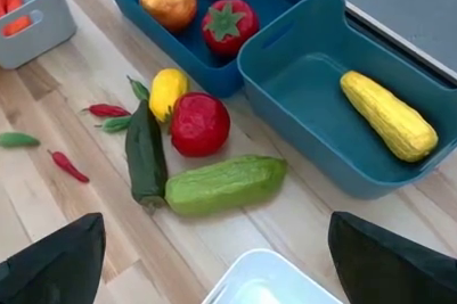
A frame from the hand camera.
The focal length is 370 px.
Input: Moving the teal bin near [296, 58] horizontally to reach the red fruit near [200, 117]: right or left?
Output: left
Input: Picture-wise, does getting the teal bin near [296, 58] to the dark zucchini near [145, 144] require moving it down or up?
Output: down
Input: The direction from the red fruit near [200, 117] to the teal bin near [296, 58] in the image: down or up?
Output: up
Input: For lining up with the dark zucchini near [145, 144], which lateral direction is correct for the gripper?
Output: left
